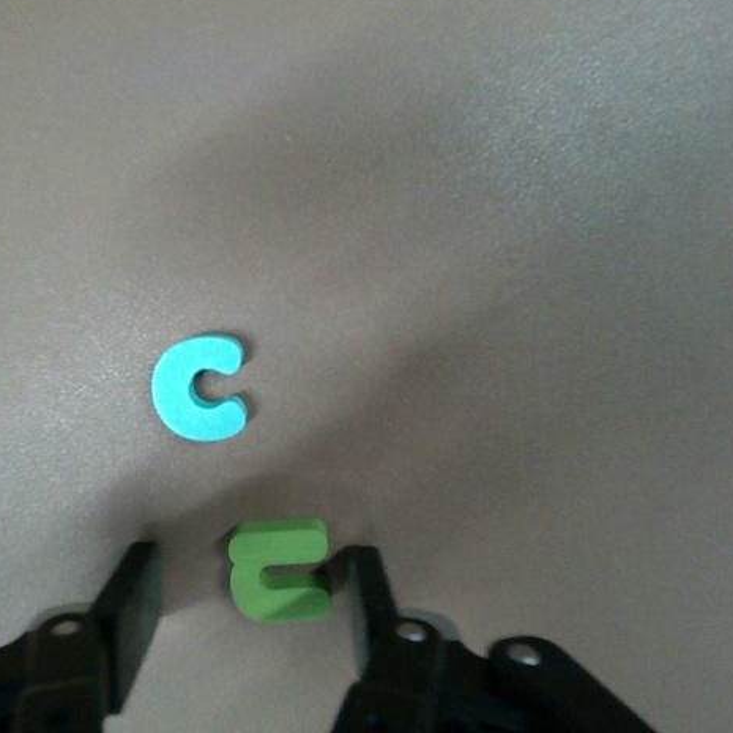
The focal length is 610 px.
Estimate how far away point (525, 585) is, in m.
0.154
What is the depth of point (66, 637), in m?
0.113
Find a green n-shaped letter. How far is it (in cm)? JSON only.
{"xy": [267, 598], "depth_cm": 14.8}
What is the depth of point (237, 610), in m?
0.156
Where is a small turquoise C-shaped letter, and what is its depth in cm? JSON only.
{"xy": [197, 418], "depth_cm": 14.3}
